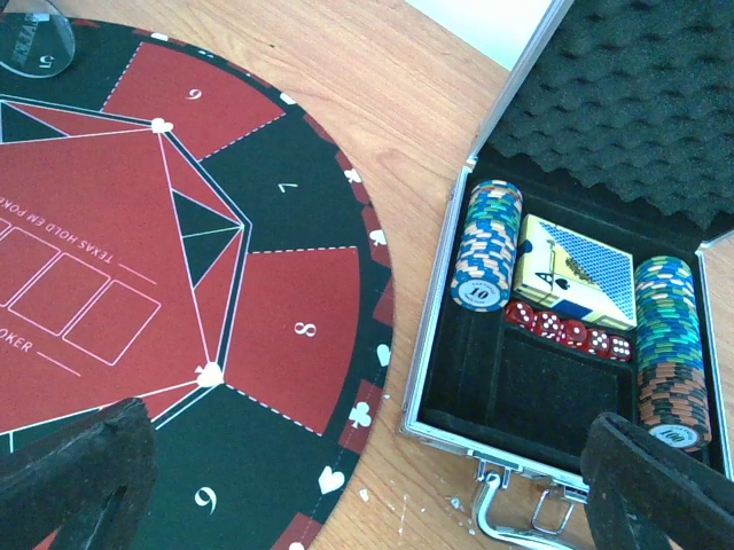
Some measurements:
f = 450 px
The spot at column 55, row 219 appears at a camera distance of 29 centimetres.
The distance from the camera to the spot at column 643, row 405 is 29 centimetres.
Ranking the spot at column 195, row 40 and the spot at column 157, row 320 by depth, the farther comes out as the spot at column 195, row 40.
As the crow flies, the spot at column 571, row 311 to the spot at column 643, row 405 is 7 centimetres.
